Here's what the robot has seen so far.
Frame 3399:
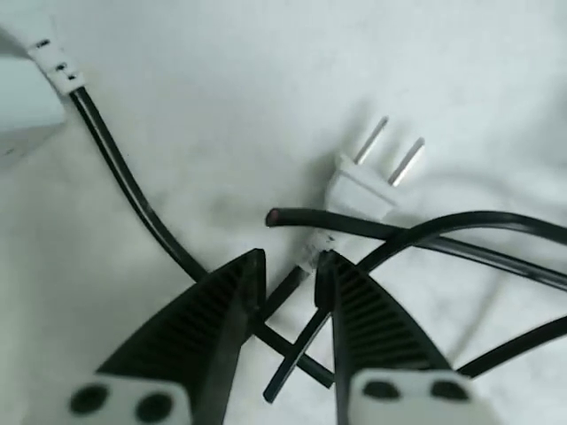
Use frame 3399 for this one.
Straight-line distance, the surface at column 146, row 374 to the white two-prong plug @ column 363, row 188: 3.1 inches.
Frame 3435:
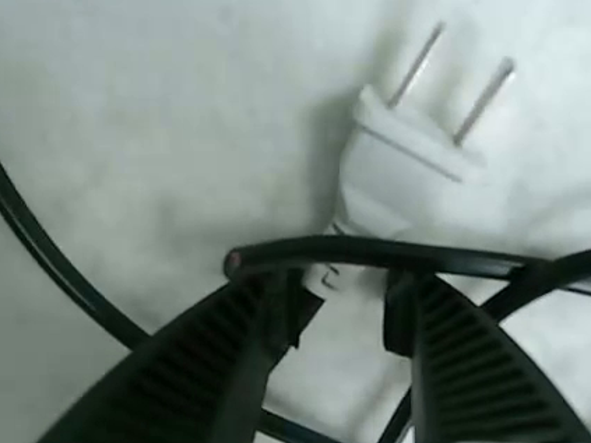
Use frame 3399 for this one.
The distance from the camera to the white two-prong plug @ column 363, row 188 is 5.0 inches.
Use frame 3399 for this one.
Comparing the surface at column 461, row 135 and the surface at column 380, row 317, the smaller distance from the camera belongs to the surface at column 380, row 317.
